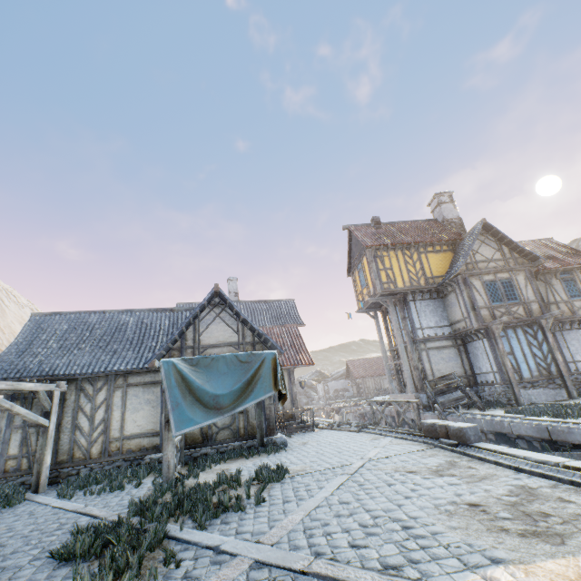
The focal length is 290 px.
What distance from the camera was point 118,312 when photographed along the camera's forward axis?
13.5 meters

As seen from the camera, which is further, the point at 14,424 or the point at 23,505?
the point at 14,424

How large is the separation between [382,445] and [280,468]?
3.74m

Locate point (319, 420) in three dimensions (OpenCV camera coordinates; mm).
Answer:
(1769, 8058, 17969)

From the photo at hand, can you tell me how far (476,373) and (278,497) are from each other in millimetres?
15597

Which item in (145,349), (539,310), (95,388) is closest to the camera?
(95,388)

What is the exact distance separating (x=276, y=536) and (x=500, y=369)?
15375 mm

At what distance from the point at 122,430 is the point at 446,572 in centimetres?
1079

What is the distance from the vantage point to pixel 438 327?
1767 cm

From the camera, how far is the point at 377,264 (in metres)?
18.2

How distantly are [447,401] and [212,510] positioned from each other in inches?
487

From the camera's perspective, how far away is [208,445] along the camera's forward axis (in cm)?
1039

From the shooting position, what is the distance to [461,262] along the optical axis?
1605cm

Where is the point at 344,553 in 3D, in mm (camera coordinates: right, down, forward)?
(640, 3113, 3441)

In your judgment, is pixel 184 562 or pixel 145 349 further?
pixel 145 349

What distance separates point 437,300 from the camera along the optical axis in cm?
1830

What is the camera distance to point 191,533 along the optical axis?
440 centimetres

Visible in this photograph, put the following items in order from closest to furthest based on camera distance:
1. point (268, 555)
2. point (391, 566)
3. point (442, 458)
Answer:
1. point (391, 566)
2. point (268, 555)
3. point (442, 458)

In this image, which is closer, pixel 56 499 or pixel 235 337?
pixel 56 499

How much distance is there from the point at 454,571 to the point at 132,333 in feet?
42.0

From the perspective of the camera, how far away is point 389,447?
8.67 metres

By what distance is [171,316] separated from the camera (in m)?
13.8

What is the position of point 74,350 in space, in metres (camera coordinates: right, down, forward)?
(-8.33, 2.33, 11.22)
